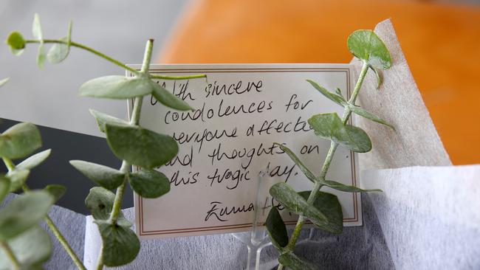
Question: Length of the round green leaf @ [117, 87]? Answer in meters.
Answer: 0.028 meters

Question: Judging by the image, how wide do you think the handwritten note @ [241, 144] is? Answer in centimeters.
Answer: 8.7 centimeters

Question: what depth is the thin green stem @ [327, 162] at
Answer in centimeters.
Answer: 37.7 centimeters

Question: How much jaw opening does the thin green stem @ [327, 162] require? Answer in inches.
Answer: 0.1 inches

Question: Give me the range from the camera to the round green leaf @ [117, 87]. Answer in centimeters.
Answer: 31.1 centimeters

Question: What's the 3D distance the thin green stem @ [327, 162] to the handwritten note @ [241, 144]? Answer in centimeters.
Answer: 4.3 centimeters

